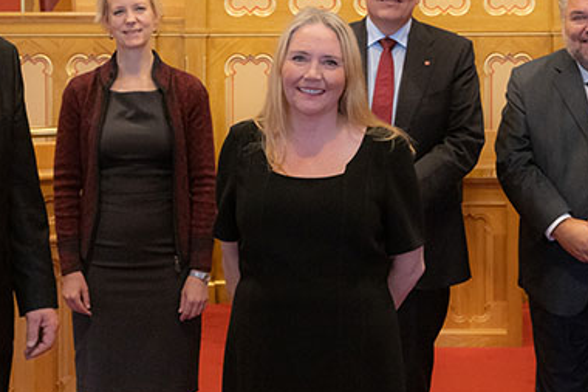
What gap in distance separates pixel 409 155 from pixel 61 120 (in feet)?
3.74

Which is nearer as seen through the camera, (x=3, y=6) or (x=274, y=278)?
(x=274, y=278)

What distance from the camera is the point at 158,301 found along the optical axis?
9.79ft

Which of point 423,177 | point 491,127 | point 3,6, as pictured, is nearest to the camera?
point 423,177

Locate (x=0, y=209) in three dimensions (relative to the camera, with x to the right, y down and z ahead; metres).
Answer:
(-0.59, 0.03, 2.33)

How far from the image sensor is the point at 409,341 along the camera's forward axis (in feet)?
9.84

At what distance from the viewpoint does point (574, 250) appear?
2906 millimetres

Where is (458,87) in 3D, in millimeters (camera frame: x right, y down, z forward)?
(451, -296, 3033)

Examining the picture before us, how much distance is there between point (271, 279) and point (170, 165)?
811 mm

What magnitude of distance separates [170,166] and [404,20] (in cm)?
75

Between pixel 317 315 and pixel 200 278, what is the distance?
80 centimetres

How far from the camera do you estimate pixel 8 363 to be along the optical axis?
2.43 m

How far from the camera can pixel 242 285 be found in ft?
7.57

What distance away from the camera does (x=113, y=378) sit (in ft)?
9.71

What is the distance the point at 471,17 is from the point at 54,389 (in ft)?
9.76

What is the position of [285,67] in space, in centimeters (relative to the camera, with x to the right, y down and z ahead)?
(-2, -26, 225)

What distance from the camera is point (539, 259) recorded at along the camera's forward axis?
3.09 meters

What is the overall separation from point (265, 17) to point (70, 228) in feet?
9.66

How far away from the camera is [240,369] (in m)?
2.30

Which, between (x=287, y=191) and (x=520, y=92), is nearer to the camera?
(x=287, y=191)

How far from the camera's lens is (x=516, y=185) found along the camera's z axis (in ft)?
10.1

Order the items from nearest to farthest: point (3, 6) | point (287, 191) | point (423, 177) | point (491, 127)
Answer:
point (287, 191), point (423, 177), point (491, 127), point (3, 6)

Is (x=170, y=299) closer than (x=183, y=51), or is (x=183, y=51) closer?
(x=170, y=299)
